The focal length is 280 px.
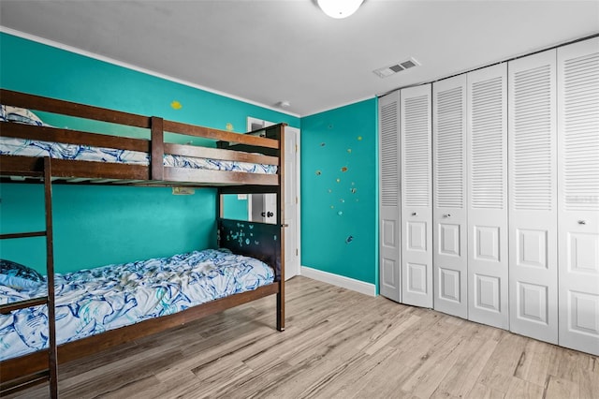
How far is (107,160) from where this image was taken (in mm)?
1723

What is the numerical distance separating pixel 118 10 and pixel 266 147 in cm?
144

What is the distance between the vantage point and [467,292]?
110 inches

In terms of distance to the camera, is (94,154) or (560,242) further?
(560,242)

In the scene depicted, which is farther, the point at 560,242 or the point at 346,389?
the point at 560,242

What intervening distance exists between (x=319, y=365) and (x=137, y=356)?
137cm

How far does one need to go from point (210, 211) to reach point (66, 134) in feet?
6.02

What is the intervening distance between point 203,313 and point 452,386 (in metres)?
1.76

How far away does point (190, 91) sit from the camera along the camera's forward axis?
3.12 metres

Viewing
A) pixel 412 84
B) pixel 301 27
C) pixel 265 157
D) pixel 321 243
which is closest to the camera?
pixel 301 27

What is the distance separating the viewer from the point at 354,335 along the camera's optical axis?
2.47 meters

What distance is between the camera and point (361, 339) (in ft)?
7.88

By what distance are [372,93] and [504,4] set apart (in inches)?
65.6

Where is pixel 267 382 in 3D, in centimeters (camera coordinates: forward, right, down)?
(184, -21, 119)

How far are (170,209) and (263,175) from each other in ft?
4.04

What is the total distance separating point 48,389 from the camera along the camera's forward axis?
178 cm

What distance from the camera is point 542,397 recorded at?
171cm

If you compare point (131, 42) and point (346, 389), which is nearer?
point (346, 389)

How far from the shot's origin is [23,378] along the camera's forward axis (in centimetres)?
140

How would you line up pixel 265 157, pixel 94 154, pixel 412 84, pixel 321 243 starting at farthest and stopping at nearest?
pixel 321 243, pixel 412 84, pixel 265 157, pixel 94 154

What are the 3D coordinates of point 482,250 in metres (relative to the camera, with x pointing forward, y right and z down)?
(2.71, 1.76, 0.49)

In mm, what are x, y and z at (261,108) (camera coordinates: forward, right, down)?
(3865, -519, -1250)

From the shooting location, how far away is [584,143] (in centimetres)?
222
